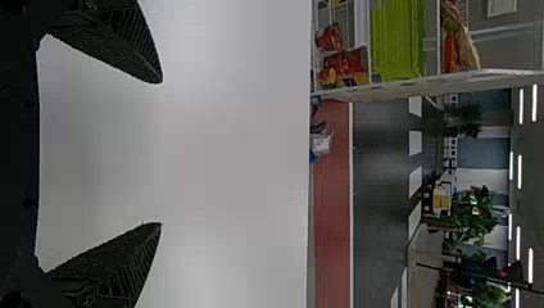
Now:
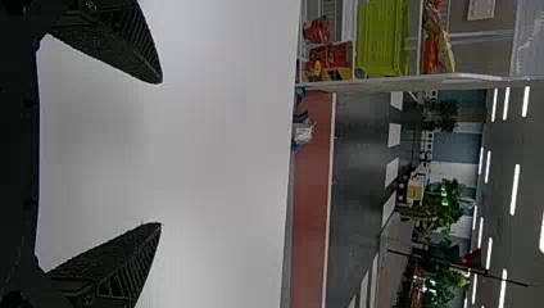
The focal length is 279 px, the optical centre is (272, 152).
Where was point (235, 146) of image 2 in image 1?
[248, 149]
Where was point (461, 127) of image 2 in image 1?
[486, 132]
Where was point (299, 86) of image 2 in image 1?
[314, 95]
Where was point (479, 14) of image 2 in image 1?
[499, 10]
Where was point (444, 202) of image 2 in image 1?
[474, 211]
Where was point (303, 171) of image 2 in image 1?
[323, 183]
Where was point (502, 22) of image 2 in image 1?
[525, 14]
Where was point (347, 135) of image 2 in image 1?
[365, 145]
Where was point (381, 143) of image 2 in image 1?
[402, 151]
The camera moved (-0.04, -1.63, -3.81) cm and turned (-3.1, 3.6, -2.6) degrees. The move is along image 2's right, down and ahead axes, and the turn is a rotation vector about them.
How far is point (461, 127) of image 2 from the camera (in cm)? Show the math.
Same point in image 1: (486, 132)
Lens distortion: small
With the camera's turn undone = (486, 132) rotated by (3.1, -3.6, 2.6) degrees = (461, 127)
Parallax in x = 461 - 461 = 0 px, too small to triangulate
Depth by eye: about 1007.9 cm
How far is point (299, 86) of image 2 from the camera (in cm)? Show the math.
Same point in image 1: (314, 95)
Lens distortion: small
With the camera's turn undone = (314, 95) rotated by (3.1, -3.6, 2.6) degrees = (300, 81)
Parallax in y = 81 - 86 = -5 px, too small to triangulate
Depth by eye: about 146.0 cm
